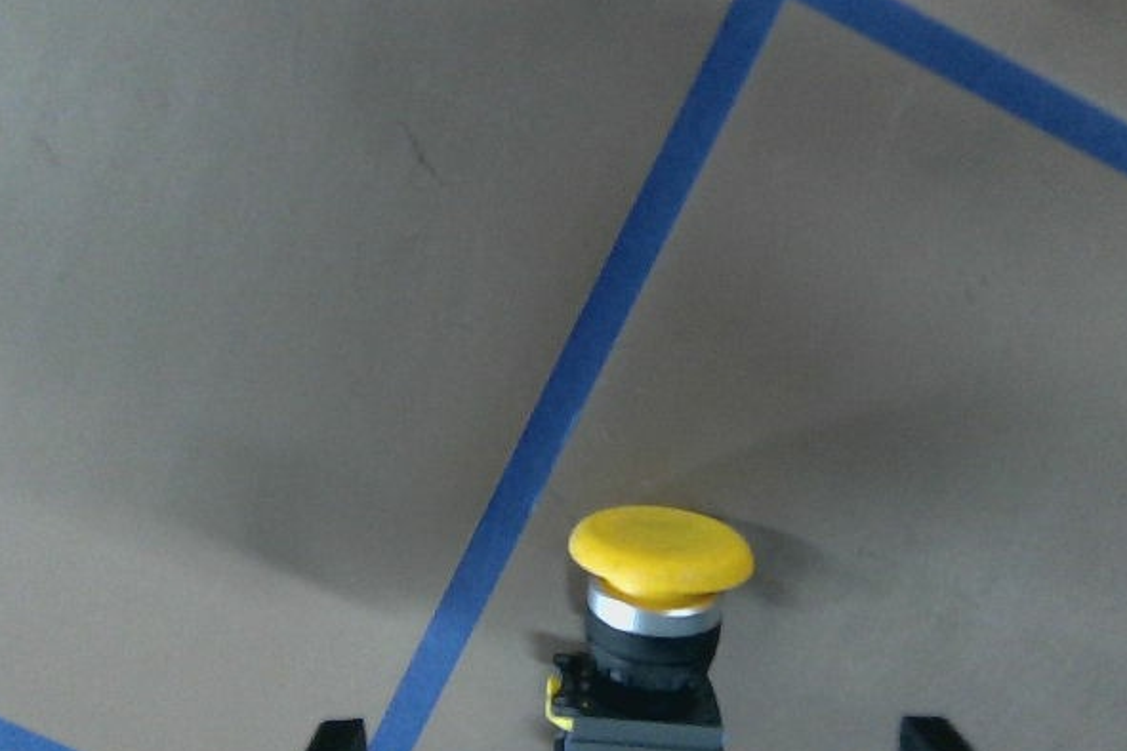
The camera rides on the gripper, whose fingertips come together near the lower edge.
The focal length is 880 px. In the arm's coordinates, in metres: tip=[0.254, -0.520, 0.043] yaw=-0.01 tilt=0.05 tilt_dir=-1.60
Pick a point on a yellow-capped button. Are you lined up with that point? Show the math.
Yellow-capped button: at (664, 555)
Where the gripper would land: (631, 687)
Error right in the image ≈ 0.007 m
Error up in the image ≈ 0.028 m
Image right, in the arm's axes = (cos(yaw), sin(yaw)) = (cos(-0.01), sin(-0.01)) = (1.000, -0.010)
Image up, in the arm's axes = (-sin(yaw), cos(yaw)) = (0.010, 1.000)
Move = error right × image right + error up × image up = 0.007 × (1.000, -0.010) + 0.028 × (0.010, 1.000) = (0.007, 0.028) m
Goal = tip + move = (0.254, -0.520) + (0.007, 0.028) = (0.261, -0.492) m
Distance to move = √(0.007² + 0.028²) = 0.029 m
Lined up (within 0.02 m)? 0.029 ≥ 0.02, so no
